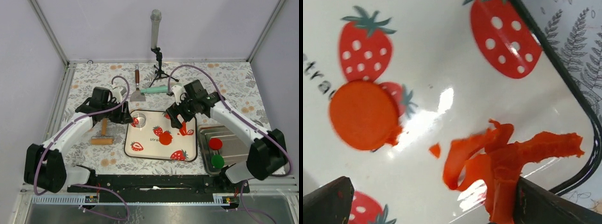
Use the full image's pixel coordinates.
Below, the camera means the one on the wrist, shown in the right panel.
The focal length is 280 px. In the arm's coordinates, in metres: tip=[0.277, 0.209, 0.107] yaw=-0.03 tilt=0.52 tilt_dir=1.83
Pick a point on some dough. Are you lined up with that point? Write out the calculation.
Dough: pixel (506, 160)
Where the gripper would land: (449, 126)
Gap right in the image ≈ 0.038 m
Gap up in the image ≈ 0.018 m (measured parallel to the ground, though from here the point appears below the landing spot)
Image right, in the arm's axes = (cos(yaw), sin(yaw)) = (cos(-0.03), sin(-0.03)) = (1.000, -0.030)
Image up, in the arm's axes = (-sin(yaw), cos(yaw)) = (0.030, 1.000)
Move = gap right × image right + gap up × image up = 0.038 × (1.000, -0.030) + 0.018 × (0.030, 1.000) = (0.039, 0.017) m
New position = tip + move = (0.277, 0.209) + (0.039, 0.017) = (0.316, 0.226) m
Length of the move = √(0.039² + 0.017²) = 0.043 m
Lined up (within 0.02 m)? 0.043 ≥ 0.02, so no
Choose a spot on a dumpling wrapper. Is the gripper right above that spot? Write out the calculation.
Dumpling wrapper: pixel (363, 114)
Where the gripper would land: (449, 126)
Gap right in the image ≈ -0.077 m
Gap up in the image ≈ 0.009 m
Image right, in the arm's axes = (cos(yaw), sin(yaw)) = (cos(-0.03), sin(-0.03)) = (1.000, -0.030)
Image up, in the arm's axes = (-sin(yaw), cos(yaw)) = (0.030, 1.000)
Move = gap right × image right + gap up × image up = -0.077 × (1.000, -0.030) + 0.009 × (0.030, 1.000) = (-0.077, 0.011) m
New position = tip + move = (0.277, 0.209) + (-0.077, 0.011) = (0.200, 0.220) m
Length of the move = √((-0.077)² + 0.011²) = 0.078 m
Lined up (within 0.02 m)? 0.078 ≥ 0.02, so no
